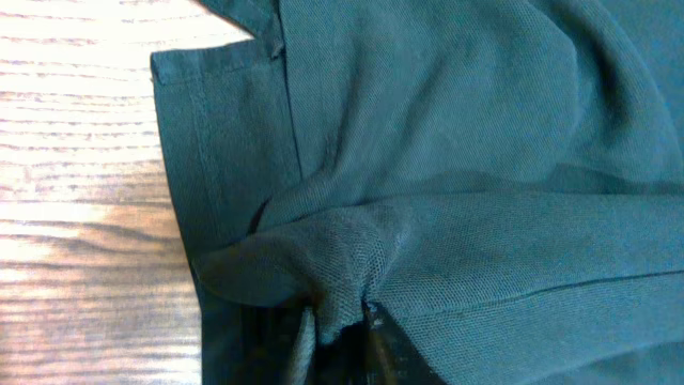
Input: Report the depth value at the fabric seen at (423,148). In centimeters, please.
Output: 14.2 cm
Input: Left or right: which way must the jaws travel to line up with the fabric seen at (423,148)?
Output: right
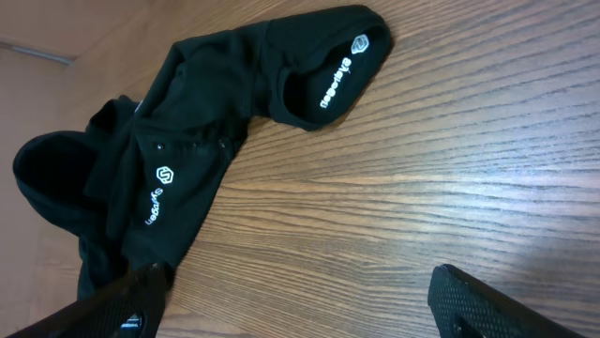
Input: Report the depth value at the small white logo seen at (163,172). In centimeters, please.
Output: 38.4 cm
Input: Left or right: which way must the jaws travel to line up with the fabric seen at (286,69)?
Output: left
